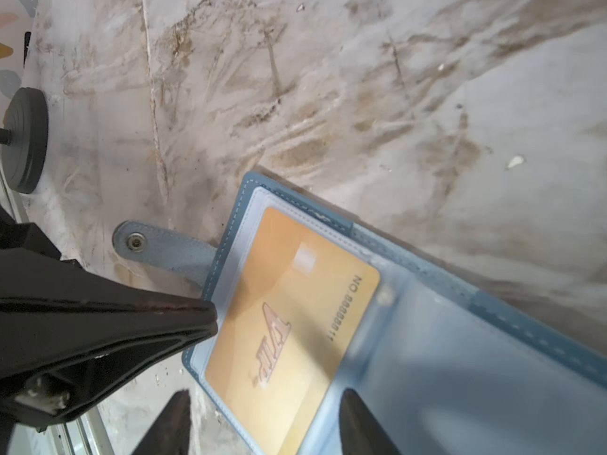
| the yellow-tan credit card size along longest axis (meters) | 0.085 |
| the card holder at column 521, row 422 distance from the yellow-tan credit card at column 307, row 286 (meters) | 0.068 |
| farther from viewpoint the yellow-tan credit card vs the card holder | yellow-tan credit card |
